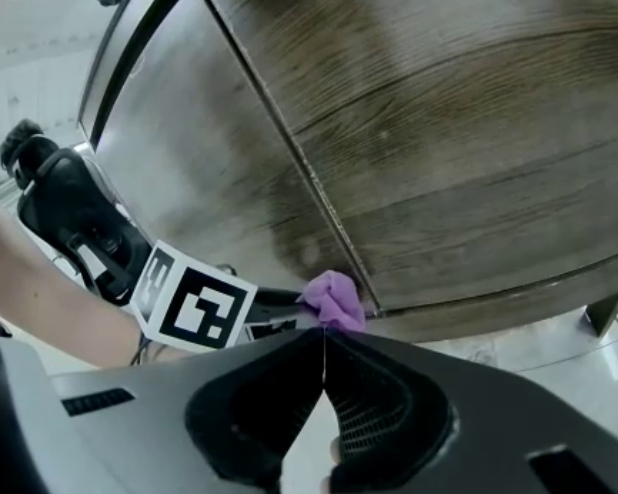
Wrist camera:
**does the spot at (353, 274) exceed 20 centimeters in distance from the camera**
Yes.

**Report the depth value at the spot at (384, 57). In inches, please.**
4.7 inches.

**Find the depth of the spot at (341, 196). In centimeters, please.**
20.5 centimeters.

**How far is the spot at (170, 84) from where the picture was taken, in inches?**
7.3 inches.

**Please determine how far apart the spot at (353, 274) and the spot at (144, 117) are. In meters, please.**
0.342 meters.

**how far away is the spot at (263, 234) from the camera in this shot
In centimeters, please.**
27.3 centimeters.

